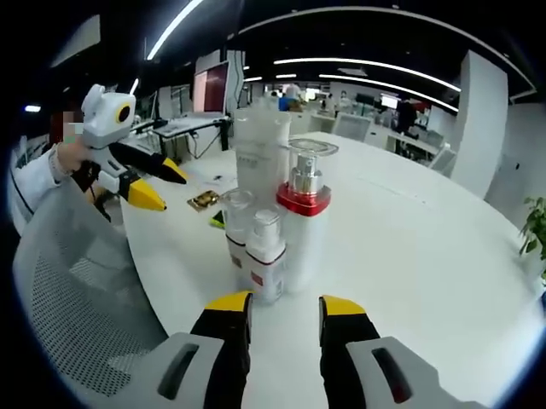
- depth of pixel (391, 82)
Use a full sentence.
- The estimated depth of pixel (391, 82) from the camera is 319.4 cm.
- Estimate how far from the lens pixel (191, 182) is. Use a full sentence.
- The camera sees pixel (191, 182) at a depth of 43.5 cm.
- Can you tell how far pixel (222, 255) is from the camera? Use a full sentence.
- From the viewpoint of this photo, pixel (222, 255) is 24.6 cm away.
- If you stretched a string from pixel (222, 255) straight to pixel (291, 100), how long would it be? Use a full sentence.
- In the real scene, pixel (222, 255) and pixel (291, 100) are separated by 307.2 cm, point to point.
- Estimate depth: pixel (291, 100). Use a full sentence.
- The image puts pixel (291, 100) at a depth of 261.0 cm.
